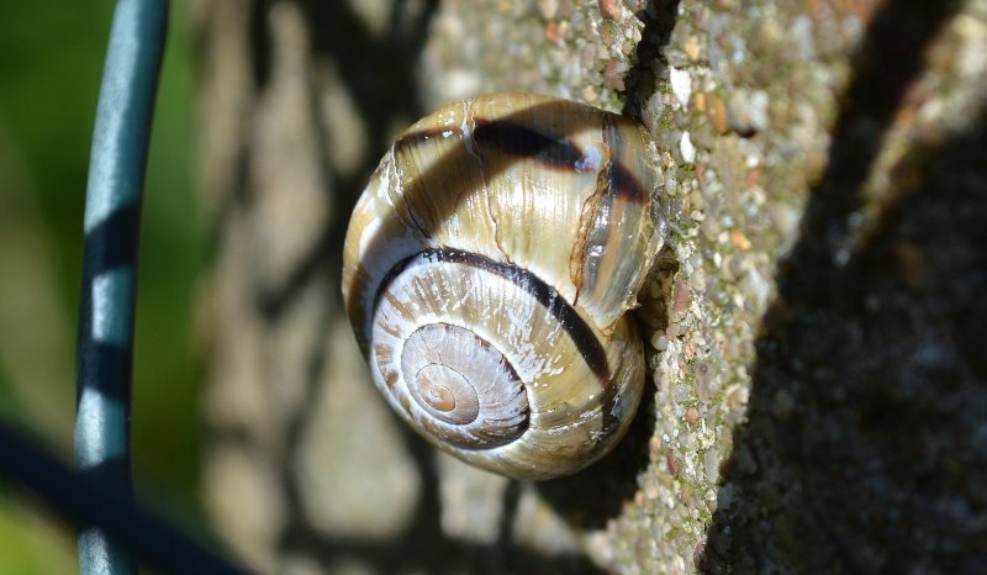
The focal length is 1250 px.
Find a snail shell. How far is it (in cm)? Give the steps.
Position in the image: (506, 279)
Edges: (502, 471), (510, 94)
Apparent span = √((510 − 502)² + (471 − 94)²) = 377 px
Real span ≈ 2.1 cm
Depth = focal length × real span ÷ apparent span = 1250 × 2.1 ÷ 377 = 7.0 cm
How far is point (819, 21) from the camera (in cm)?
5.7
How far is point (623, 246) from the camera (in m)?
0.07
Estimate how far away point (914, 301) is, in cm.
5.5
